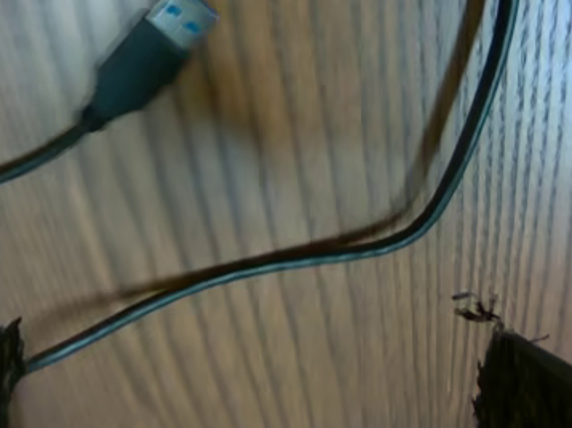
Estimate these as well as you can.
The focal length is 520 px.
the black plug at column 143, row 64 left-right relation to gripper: left
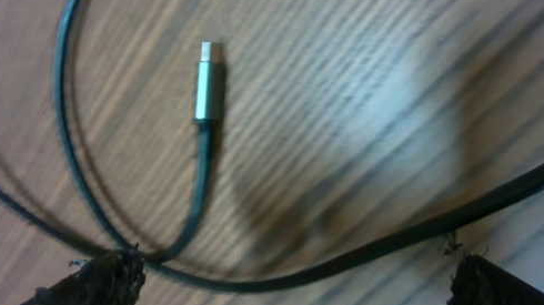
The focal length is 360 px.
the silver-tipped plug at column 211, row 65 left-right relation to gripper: left
